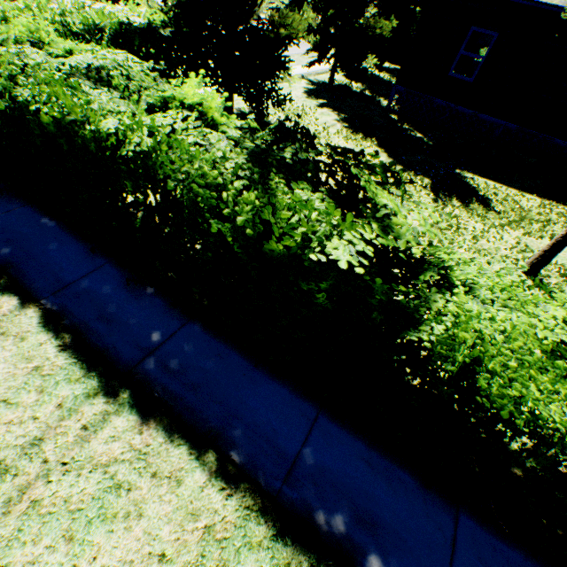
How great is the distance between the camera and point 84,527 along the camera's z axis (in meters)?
2.56

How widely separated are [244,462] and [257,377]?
97 centimetres

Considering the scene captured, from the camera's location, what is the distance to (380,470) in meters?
3.27

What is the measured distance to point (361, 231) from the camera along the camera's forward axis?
2428 mm

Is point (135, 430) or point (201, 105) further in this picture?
point (201, 105)

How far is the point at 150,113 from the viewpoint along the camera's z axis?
13.5 ft

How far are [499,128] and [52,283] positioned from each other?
1658 centimetres

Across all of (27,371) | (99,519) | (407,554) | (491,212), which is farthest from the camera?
(491,212)

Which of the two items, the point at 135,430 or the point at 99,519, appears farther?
the point at 135,430

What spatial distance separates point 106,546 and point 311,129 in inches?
459

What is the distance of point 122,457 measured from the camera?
294 centimetres

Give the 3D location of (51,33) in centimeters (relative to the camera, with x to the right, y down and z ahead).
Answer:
(-365, -395, 447)

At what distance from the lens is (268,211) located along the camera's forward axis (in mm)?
2395

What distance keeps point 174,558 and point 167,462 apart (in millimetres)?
766

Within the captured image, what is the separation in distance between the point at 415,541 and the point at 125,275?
5026 millimetres

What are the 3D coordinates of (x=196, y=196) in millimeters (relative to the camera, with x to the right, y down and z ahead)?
(-843, -843, 2740)

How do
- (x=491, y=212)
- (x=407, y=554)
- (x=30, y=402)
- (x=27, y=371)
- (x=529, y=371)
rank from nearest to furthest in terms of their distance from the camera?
(x=529, y=371)
(x=407, y=554)
(x=30, y=402)
(x=27, y=371)
(x=491, y=212)

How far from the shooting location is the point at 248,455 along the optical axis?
315 cm

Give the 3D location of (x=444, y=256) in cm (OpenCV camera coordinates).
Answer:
(173, -29, 305)

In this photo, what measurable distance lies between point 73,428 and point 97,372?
63 centimetres

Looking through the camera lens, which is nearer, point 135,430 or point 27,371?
point 135,430

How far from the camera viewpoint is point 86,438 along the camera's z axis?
9.85 ft

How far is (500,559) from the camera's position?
9.57ft
